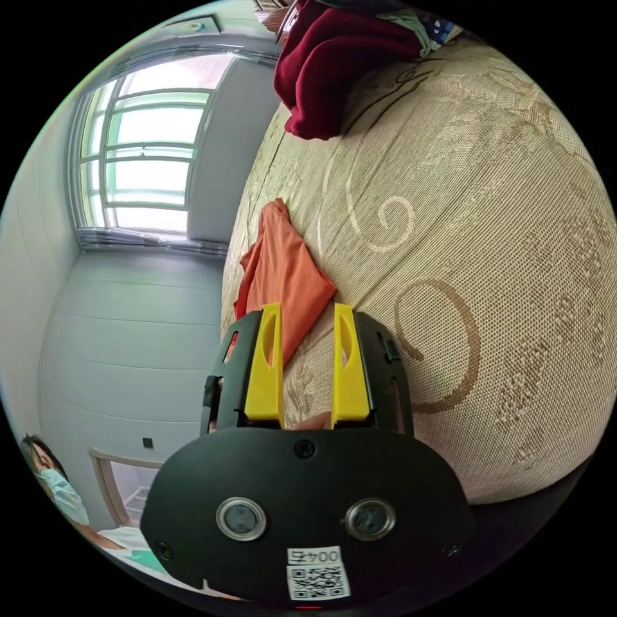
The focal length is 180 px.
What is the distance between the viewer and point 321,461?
0.041 m

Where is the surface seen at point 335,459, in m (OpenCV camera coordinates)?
(0.008, 0.043, 0.042)

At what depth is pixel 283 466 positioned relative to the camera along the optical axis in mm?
40

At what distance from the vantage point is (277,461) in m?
0.041

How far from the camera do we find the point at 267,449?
0.143 feet

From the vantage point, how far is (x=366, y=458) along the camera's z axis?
41 mm

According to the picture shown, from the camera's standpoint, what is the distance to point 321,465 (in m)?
0.040

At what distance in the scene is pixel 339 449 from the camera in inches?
1.73

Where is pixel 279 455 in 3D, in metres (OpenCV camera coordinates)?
(-0.009, 0.042, 0.042)

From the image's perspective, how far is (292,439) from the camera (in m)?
0.047

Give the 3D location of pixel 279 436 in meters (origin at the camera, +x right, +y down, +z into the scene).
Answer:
(-0.009, 0.038, 0.047)

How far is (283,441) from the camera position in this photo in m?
0.046
